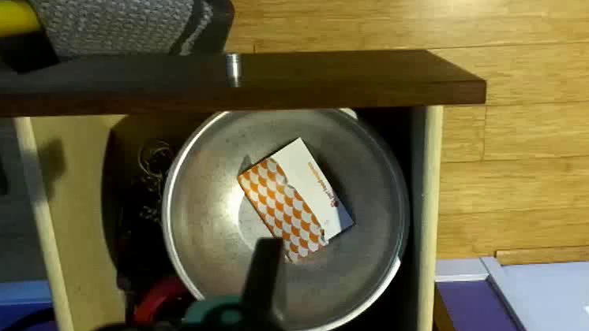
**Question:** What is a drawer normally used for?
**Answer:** Storing things

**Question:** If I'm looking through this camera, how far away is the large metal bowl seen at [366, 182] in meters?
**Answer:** 0.547 m

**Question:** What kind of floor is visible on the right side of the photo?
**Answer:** It is a light wooden floor made of planks.

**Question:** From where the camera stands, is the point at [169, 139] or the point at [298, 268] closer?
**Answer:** the point at [298, 268]

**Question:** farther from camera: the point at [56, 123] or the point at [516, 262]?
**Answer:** the point at [516, 262]

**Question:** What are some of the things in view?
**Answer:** An open drawer, a round metal bowl, an orange and white packet, and a wooden floor

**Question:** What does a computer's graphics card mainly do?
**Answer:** Produces images for the display

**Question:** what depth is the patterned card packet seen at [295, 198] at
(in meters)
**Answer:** 0.545 m

